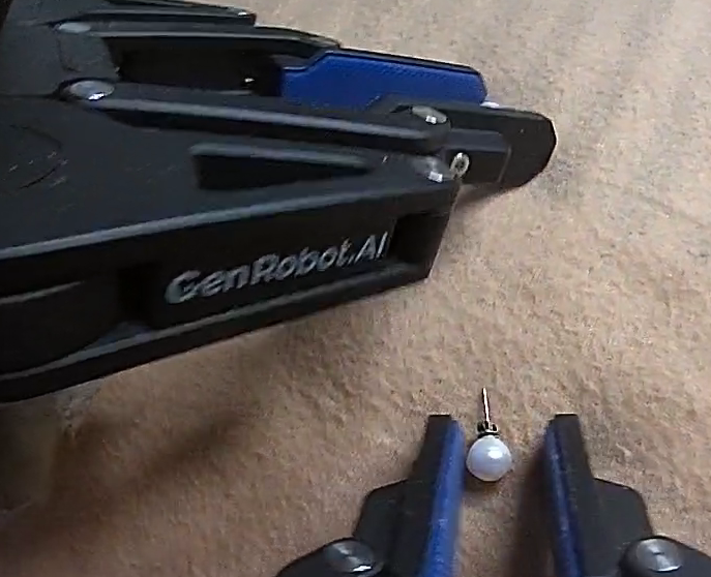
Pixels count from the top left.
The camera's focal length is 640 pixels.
- distance camera the surface at x=424, y=3
Give it in m. Reply in plain English.
- Estimated at 0.193 metres.
- Depth to the surface at x=225, y=241, please. Give it in m. Reply in plain English.
- I'd say 0.068 metres.
- Depth estimate for the surface at x=640, y=248, please. Give it in m. Reply in plain English.
- It's 0.132 metres away.
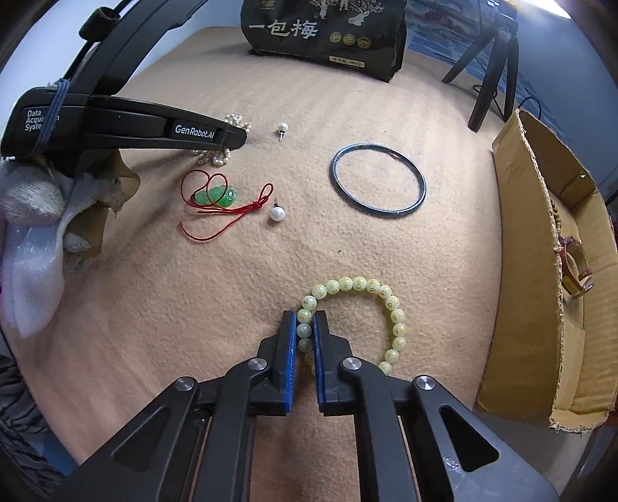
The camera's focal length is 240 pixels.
- distance camera the surface at x=173, y=241
Give it in m. Reply in plain English.
- Estimated at 0.140 metres.
- Depth to the surface at x=404, y=154, please. Give it in m. Reply in plain English.
- I'd say 0.166 metres.
- Depth estimate for the surface at x=412, y=139, please. Give it in m. Reply in plain English.
- It's 0.174 metres away.
